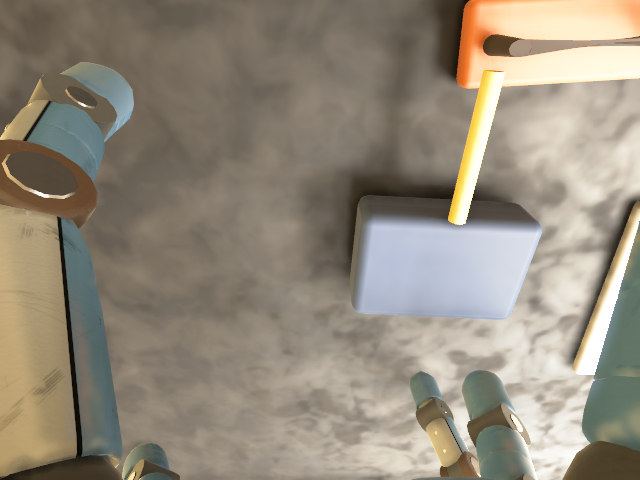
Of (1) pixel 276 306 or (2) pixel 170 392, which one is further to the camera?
(2) pixel 170 392

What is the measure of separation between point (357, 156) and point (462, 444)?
0.709 ft

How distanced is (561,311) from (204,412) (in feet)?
1.282

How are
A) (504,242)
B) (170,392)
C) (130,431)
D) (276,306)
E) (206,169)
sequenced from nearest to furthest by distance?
(504,242)
(206,169)
(276,306)
(170,392)
(130,431)

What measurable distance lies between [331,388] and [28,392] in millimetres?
393

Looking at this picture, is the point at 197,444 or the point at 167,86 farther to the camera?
the point at 197,444

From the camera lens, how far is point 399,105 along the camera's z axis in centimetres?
26.8

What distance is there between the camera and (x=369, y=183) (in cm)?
29.7

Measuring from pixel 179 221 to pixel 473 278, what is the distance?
0.782 feet

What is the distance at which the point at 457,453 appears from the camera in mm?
254

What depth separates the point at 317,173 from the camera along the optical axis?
294 millimetres

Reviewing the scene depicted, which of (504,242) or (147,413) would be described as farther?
(147,413)

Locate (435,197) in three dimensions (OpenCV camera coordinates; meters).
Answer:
(0.092, -0.034, 0.302)

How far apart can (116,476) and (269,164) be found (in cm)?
25.4

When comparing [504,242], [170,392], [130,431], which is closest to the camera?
[504,242]

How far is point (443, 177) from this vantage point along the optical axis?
0.294 m

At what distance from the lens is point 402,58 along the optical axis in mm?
253

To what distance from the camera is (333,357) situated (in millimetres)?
390

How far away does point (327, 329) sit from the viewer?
14.63 inches

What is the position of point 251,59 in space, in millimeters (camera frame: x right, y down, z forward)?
(-46, -121, 255)

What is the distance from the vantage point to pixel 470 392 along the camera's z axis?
196 millimetres

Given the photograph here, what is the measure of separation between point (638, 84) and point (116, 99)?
0.320 m

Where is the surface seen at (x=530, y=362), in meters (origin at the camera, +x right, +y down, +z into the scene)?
(0.216, 0.126, 0.390)
